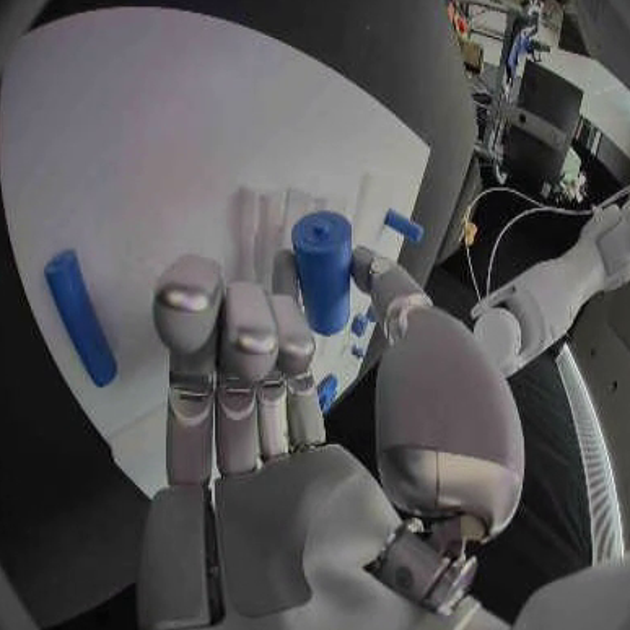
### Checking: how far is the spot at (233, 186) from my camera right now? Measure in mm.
101mm

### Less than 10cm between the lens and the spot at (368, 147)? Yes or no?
no

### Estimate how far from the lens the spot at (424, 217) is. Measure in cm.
35.2cm

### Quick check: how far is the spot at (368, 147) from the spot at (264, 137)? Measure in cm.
10.0cm

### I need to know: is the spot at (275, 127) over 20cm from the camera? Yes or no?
no

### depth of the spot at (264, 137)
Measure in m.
0.099m

